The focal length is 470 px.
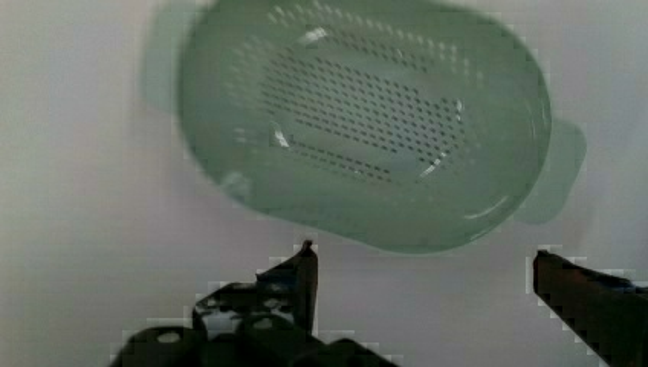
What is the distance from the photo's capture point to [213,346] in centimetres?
10.2

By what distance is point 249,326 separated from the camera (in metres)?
0.100

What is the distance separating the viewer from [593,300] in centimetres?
13.6

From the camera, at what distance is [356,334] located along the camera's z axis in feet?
1.146

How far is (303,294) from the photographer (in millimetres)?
121

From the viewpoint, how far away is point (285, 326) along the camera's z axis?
0.101 meters

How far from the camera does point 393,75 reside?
33.6cm

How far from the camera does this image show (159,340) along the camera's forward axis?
0.094m
